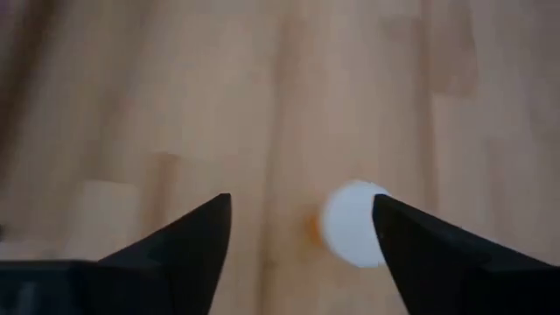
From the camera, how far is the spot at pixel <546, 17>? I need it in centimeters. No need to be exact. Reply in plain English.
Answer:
Along the camera's viewing axis, the spot at pixel <546, 17> is 29 cm out.
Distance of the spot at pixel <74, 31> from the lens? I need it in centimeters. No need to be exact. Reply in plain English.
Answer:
Measured from the camera, the spot at pixel <74, 31> is 25 cm away.
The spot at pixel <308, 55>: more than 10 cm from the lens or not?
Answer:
yes
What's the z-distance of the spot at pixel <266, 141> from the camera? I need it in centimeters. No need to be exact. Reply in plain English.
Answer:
The estimated depth of the spot at pixel <266, 141> from the camera is 23 cm.
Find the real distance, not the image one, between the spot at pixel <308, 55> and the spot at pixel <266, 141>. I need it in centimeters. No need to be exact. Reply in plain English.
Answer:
The distance from the spot at pixel <308, 55> to the spot at pixel <266, 141> is 9 cm.
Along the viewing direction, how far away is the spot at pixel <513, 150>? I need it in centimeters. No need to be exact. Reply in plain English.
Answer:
The camera depth at the spot at pixel <513, 150> is 25 cm.
